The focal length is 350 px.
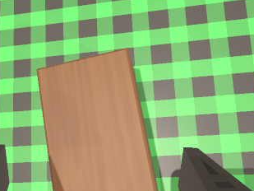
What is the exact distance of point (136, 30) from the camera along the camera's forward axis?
7.62 inches

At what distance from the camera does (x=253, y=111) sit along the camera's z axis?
0.583 ft

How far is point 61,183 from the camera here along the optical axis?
0.147 m

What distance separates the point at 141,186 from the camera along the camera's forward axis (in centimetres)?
14.4

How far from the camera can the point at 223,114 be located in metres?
0.179

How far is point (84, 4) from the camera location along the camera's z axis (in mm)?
201

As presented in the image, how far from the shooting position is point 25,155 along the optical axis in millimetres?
184

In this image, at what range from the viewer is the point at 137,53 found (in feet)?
0.626
